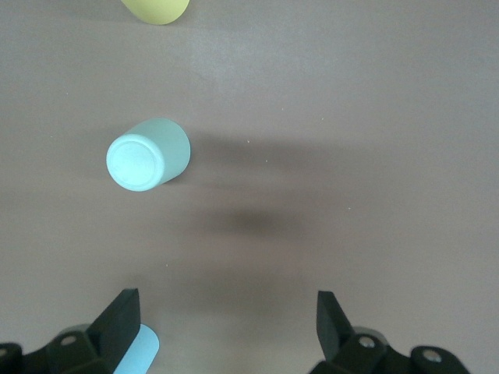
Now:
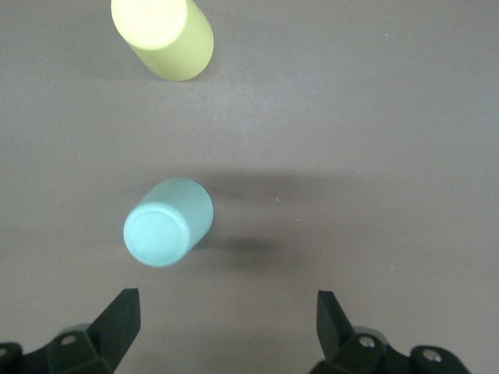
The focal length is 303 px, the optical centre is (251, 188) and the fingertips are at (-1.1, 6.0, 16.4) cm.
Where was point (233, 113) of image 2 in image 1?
[209, 58]
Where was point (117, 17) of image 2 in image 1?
out of view
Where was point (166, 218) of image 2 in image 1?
[143, 149]
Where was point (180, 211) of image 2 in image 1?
[157, 145]
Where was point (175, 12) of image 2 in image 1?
out of view
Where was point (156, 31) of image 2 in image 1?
out of view
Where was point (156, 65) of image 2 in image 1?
[137, 7]
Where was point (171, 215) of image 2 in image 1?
[148, 147]
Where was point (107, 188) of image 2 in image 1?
[94, 125]
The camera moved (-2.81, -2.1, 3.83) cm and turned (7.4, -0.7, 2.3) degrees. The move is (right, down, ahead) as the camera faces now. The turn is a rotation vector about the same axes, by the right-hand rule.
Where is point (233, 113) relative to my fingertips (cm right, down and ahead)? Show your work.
Same point in image 1: (209, 58)
Lens distortion: small
With the camera's turn undone = (209, 58) rotated by (-7.4, 0.7, -2.3) degrees = (210, 104)
Disparity in x = 210 - 233 = -23 px
Pixels from centre = 210 - 251 = -41 px
Depth = (focal length * move right - pixels from centre * move ahead) / disparity = (303 * (-2.81) - (-41) * 3.83) / (-23) = (-851.43 - (-157.03)) / (-23) = -694.4 / (-23) = 30.2 cm
Right of the camera = (x - centre x) * depth / focal length = (233 - 251) * 30.2 / 303 = -1.8 cm
Down from the camera = (y - centre y) * depth / focal length = (113 - 188) * 30.2 / 303 = -7.5 cm
Offset = (right, down, depth) - fingertips = (-1.8, -7.5, 30.2) - (-1.1, 6.0, 16.4) = (-0.7, -13.5, 13.8) cm
Is that point where the fingertips would close? no
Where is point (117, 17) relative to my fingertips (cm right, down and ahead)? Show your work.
Same point in image 1: out of view, so can't triangulate
Estimated depth ≈ 22.0 cm
Right of the camera ≈ -9.9 cm
Down from the camera ≈ -12.6 cm
Offset = (right, down, depth) - fingertips = (-9.9, -12.6, 22.0) - (-1.1, 6.0, 16.4) = (-8.8, -18.6, 5.6) cm
Is that point where the fingertips would close? no
